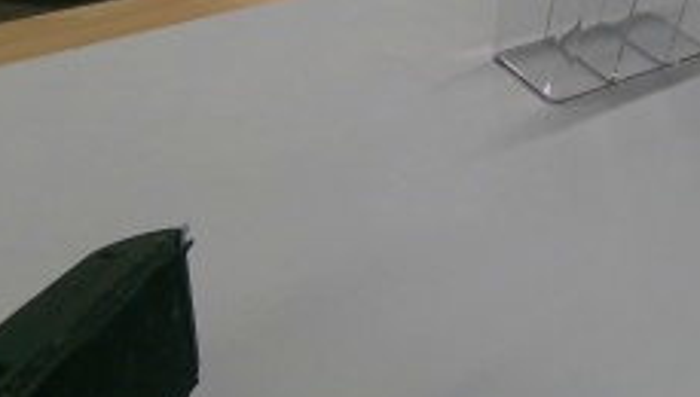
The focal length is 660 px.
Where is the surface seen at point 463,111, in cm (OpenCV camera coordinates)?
(6.0, -4.6, 34.4)

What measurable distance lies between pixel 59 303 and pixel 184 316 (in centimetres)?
2.0

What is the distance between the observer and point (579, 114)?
0.340 meters

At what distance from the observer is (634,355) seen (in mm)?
229

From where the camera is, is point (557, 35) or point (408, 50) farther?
point (408, 50)

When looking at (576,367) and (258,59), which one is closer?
(576,367)

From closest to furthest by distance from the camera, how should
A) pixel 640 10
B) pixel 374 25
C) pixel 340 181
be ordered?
pixel 340 181 < pixel 640 10 < pixel 374 25

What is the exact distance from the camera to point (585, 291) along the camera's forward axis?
25.2 centimetres

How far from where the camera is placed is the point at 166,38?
15.94 inches

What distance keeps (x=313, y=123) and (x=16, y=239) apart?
5.56 inches

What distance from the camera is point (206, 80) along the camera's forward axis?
1.212 ft

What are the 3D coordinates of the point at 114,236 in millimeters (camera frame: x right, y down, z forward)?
(-96, 16, 283)

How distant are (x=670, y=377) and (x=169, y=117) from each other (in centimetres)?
25.9

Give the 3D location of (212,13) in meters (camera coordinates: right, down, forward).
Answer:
(-0.091, -0.124, 0.457)

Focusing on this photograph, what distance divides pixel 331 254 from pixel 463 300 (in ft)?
0.186

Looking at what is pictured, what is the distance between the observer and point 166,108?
0.351 metres

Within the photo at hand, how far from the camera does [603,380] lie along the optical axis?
22.2 centimetres

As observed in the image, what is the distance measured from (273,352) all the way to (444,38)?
238mm

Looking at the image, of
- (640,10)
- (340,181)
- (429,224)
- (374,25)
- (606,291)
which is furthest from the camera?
(374,25)

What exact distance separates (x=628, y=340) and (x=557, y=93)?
15.4 centimetres

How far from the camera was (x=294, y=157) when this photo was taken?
12.56 inches

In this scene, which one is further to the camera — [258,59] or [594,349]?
[258,59]

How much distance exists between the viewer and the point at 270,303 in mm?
253
